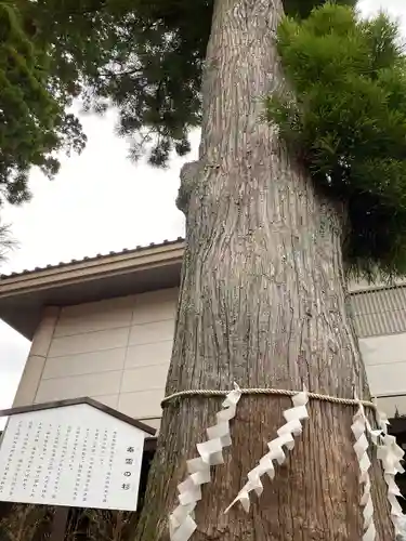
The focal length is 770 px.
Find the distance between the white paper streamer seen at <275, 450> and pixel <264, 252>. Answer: About 0.88 metres
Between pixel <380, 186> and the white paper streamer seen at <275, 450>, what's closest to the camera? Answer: The white paper streamer seen at <275, 450>
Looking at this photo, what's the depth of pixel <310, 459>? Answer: About 2.97 metres
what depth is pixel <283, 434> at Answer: About 2.96 metres
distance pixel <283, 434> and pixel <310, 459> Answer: About 0.14 metres
